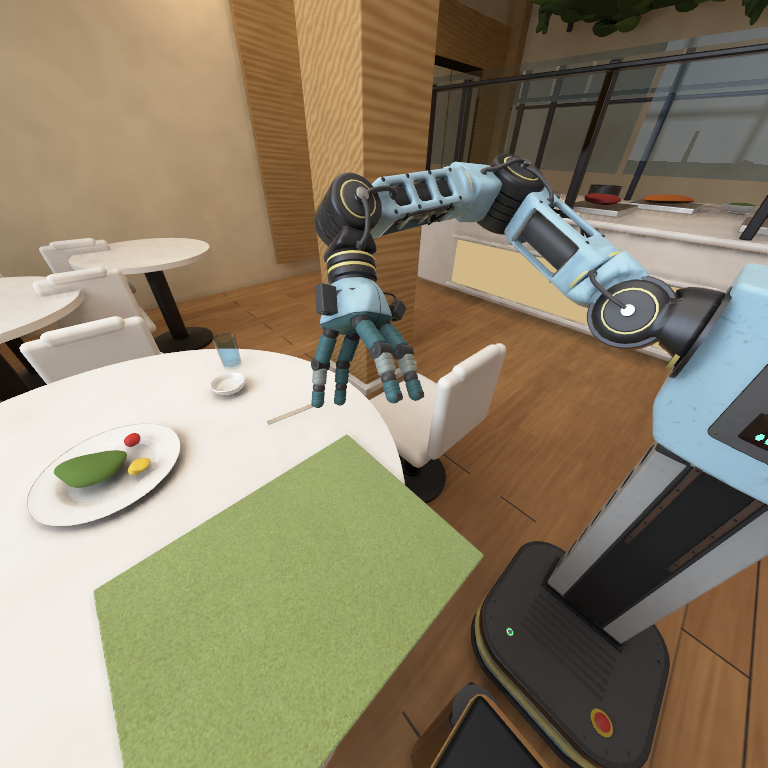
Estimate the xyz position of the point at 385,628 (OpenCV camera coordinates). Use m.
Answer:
(0.002, 0.385, 0.486)

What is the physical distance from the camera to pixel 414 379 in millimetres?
338

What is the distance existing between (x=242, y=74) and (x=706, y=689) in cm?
482.2

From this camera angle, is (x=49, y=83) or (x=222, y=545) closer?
(x=222, y=545)

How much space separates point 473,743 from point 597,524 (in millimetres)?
610

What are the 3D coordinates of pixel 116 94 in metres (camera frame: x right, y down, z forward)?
(-2.082, -2.253, 2.404)

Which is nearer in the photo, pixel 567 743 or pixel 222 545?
pixel 222 545

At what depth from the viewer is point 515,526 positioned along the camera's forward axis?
4.598 ft

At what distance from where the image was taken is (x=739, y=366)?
1.159ft

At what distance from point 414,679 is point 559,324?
292.2 centimetres

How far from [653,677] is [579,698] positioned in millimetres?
222

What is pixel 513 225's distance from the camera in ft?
1.640

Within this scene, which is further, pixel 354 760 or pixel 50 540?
pixel 354 760

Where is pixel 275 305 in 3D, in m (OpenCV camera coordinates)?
(-1.164, -0.842, 3.313)

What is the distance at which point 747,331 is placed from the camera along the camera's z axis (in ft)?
1.118

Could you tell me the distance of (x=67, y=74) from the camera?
2212 mm

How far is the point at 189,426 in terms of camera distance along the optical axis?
0.839 metres

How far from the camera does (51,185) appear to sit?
2387 mm

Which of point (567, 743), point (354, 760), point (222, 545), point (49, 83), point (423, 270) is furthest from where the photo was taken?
point (423, 270)

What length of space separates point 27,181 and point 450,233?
3.551 metres

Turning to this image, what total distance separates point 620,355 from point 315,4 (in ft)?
9.718

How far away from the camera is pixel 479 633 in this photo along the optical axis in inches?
37.43

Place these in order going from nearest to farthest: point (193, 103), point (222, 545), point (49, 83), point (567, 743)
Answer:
point (222, 545), point (567, 743), point (49, 83), point (193, 103)
